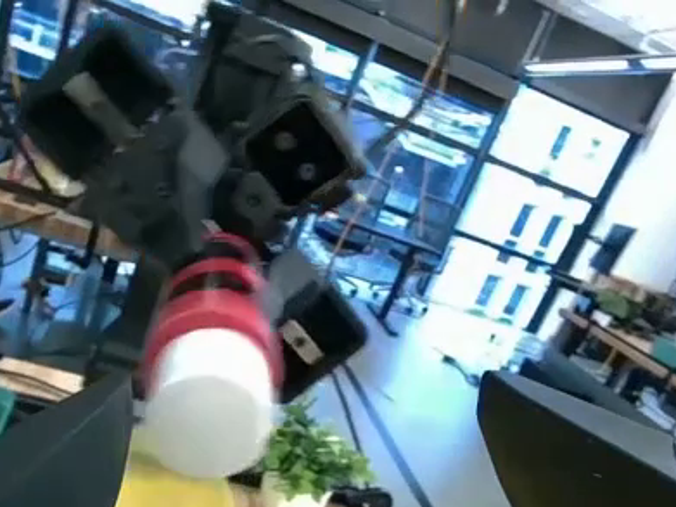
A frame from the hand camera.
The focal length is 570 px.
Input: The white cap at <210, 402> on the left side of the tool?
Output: Yes
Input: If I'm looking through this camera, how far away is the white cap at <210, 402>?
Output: 11.3 cm
